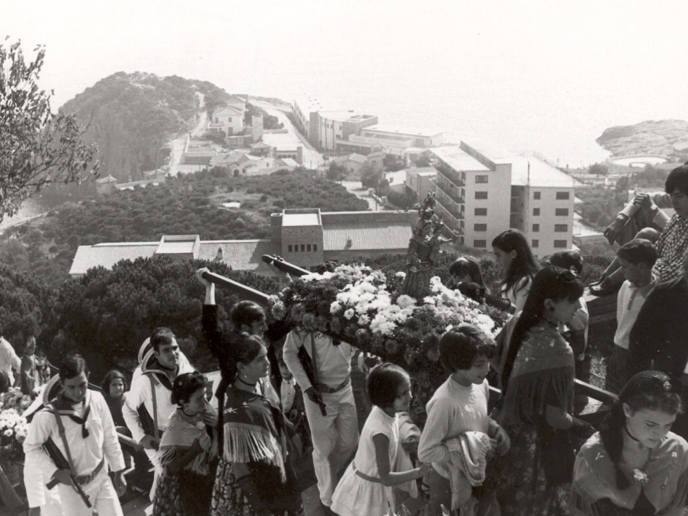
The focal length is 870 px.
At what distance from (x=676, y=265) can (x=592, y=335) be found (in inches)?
40.8

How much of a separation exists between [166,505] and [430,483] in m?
1.52

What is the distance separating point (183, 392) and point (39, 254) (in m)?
30.6

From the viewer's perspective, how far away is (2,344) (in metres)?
8.76

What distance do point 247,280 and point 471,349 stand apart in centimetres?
1359

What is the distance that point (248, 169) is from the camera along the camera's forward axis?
151ft

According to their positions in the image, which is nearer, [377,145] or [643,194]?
[643,194]

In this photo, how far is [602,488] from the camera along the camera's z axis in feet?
11.5

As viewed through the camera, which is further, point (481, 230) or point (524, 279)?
point (481, 230)

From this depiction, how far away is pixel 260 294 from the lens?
18.8 ft

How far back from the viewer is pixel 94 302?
19029 mm

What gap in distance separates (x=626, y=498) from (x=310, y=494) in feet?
8.16

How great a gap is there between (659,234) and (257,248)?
26.8 m

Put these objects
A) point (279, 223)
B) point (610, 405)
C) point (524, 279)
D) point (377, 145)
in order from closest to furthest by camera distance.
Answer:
point (610, 405) → point (524, 279) → point (279, 223) → point (377, 145)

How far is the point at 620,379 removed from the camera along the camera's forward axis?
5.09 m

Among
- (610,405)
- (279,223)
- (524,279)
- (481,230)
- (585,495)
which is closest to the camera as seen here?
(585,495)

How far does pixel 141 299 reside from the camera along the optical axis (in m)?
18.4

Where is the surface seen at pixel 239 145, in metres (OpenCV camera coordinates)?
(-5.98, -6.43, 49.66)

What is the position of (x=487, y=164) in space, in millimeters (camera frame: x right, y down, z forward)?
(3932, -2573, 24127)

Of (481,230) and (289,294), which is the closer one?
(289,294)

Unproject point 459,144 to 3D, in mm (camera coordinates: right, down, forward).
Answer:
(4686, -4589, 35615)

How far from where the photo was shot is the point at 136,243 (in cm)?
3193

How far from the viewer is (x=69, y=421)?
4927 millimetres
